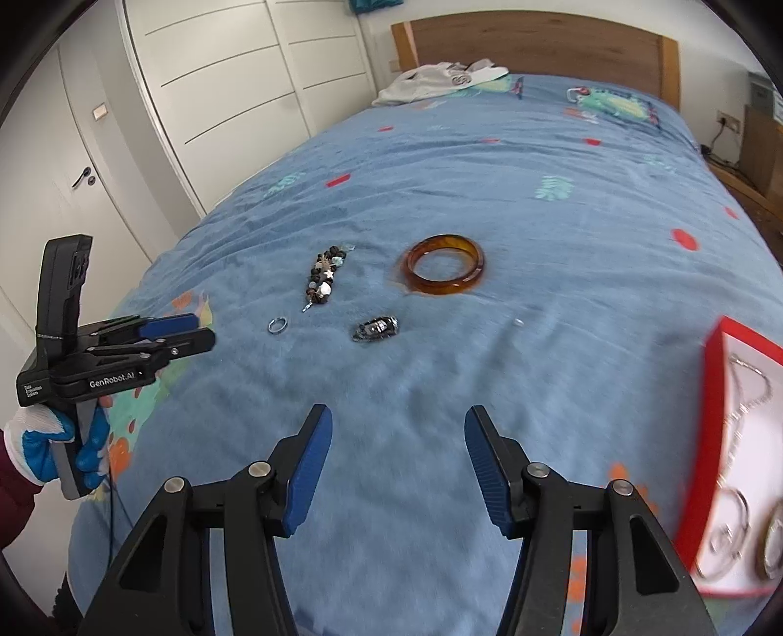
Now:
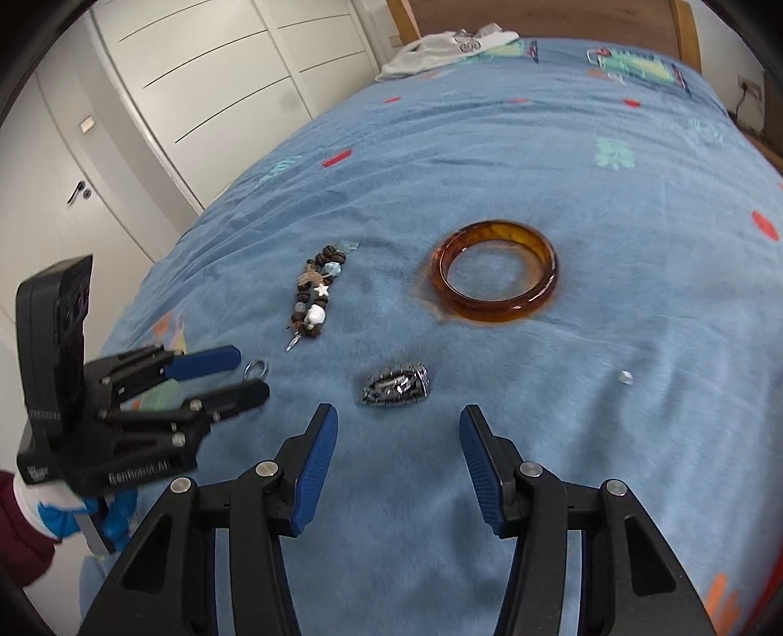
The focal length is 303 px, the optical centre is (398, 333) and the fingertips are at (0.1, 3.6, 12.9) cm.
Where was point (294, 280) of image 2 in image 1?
[308, 267]
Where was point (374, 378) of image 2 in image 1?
[363, 323]
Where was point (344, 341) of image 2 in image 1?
[344, 305]
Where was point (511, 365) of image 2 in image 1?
[447, 314]
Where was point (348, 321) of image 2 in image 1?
[347, 293]
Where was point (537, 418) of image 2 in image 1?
[460, 342]
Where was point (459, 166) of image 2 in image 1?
[431, 195]
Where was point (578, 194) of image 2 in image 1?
[511, 219]
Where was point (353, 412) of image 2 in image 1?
[348, 345]
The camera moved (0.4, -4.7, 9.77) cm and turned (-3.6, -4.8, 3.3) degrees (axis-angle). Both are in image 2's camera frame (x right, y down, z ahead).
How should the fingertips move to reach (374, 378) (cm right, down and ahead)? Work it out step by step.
Match in image 1: (363, 323)
Lens distortion: small
Corrected for the turn = (363, 323) rotated by (3.6, 4.8, -3.3) degrees = (387, 305)
Disparity in y = 305 - 378 = -73 px
Pixels from centre = 305 - 333 = -28 px
Depth = (focal length * move down - pixels from centre * move ahead) / disparity = (303 * (-4.7) - (-28) * 9.77) / (-73) = (-1424.1 - (-273.56)) / (-73) = -1150.54 / (-73) = 15.8 cm
Right of the camera = (x - centre x) * depth / focal length = (374 - 398) * 15.8 / 303 = -1.3 cm
Down from the camera = (y - centre y) * depth / focal length = (378 - 333) * 15.8 / 303 = 2.3 cm
Offset = (right, down, depth) - fingertips = (-1.3, 2.3, 15.8) - (0.1, 3.6, 12.9) = (-1.4, -1.3, 2.9) cm
If I closed now, would that point be between the fingertips? no
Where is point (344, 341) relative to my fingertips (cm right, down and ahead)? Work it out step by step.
Match in image 1: (344, 305)
Lens distortion: small
Corrected for the turn = (344, 305) rotated by (3.6, 4.8, -3.3) degrees = (367, 289)
Disparity in y = 289 - 341 = -52 px
Pixels from centre = 289 - 333 = -44 px
Depth = (focal length * move down - pixels from centre * move ahead) / disparity = (303 * (-4.7) - (-44) * 9.77) / (-52) = (-1424.1 - (-429.88)) / (-52) = -994.22 / (-52) = 19.1 cm
Right of the camera = (x - centre x) * depth / focal length = (344 - 398) * 19.1 / 303 = -3.4 cm
Down from the camera = (y - centre y) * depth / focal length = (341 - 333) * 19.1 / 303 = 0.5 cm
Offset = (right, down, depth) - fingertips = (-3.4, 0.5, 19.1) - (0.1, 3.6, 12.9) = (-3.5, -3.1, 6.2) cm
If I closed now, would that point be between the fingertips? no
